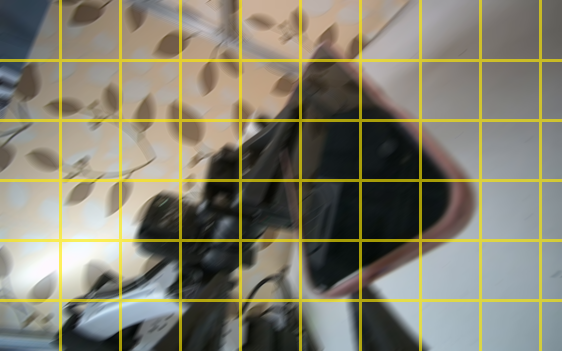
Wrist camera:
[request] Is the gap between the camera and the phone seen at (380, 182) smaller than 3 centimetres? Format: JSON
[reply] {"result": false}
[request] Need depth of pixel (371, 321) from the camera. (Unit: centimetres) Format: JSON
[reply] {"result_cm": 6.8}
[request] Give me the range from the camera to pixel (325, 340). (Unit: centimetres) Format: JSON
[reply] {"result_cm": 39.2}
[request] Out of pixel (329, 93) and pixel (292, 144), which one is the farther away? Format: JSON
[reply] {"result": "pixel (292, 144)"}
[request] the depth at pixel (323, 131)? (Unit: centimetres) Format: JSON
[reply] {"result_cm": 11.6}
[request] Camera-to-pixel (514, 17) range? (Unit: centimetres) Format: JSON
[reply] {"result_cm": 22.0}
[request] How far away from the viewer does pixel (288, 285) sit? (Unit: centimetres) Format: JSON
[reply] {"result_cm": 63.9}
